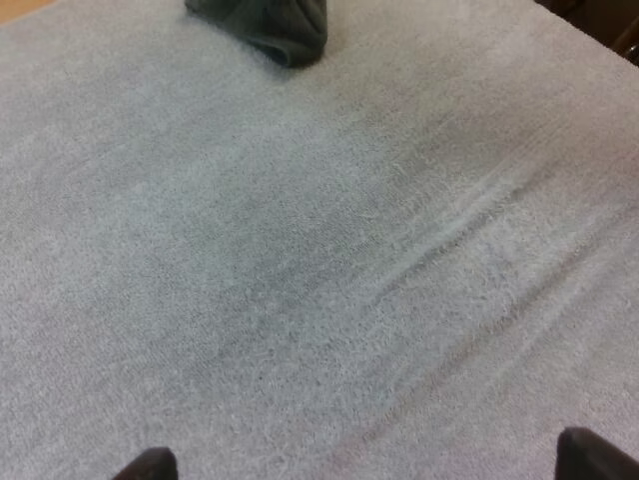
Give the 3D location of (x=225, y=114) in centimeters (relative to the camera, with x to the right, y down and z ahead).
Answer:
(-8.3, -10.5, 47.0)

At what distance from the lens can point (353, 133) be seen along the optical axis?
1.544 feet

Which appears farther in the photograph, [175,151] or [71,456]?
[175,151]

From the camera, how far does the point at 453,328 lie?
1.272ft

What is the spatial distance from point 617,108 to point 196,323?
383mm

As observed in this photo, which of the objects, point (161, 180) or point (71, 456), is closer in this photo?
point (71, 456)

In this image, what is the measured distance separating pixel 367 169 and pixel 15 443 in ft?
0.933

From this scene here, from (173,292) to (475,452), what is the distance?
0.206m

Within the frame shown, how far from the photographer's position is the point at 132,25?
513 millimetres

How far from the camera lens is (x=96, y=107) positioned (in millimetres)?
463

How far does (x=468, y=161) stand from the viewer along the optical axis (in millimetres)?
464

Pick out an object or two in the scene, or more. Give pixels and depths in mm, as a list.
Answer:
- towel (270, 25): 513 mm

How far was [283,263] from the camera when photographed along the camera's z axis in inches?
15.88

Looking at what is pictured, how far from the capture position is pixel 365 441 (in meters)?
0.345

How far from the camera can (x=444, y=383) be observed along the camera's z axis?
1.205ft

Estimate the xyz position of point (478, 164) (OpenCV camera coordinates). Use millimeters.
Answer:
(111, -65, 463)

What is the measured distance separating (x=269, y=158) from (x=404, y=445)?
22.5cm
